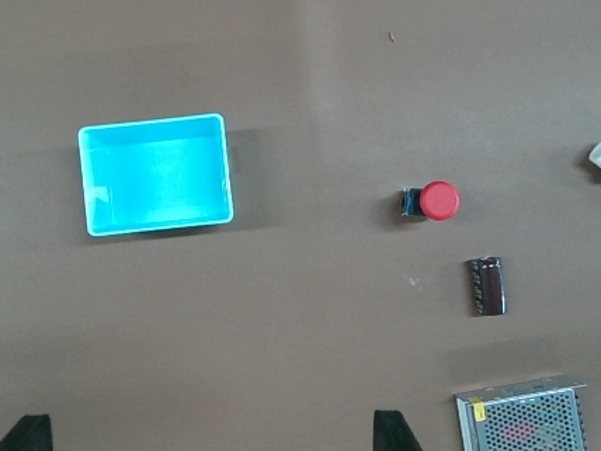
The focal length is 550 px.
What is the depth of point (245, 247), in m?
0.60
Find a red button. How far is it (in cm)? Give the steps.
Pixel: (440, 200)
Edges: (420, 200), (458, 200)
Apparent size = 458 - 420 = 38 px
Physical size ≈ 3.7 cm
Depth = focal length × physical size / apparent size = 550 × 3.7 / 38 = 53.6 cm
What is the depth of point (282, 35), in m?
0.61
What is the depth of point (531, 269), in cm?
60.5
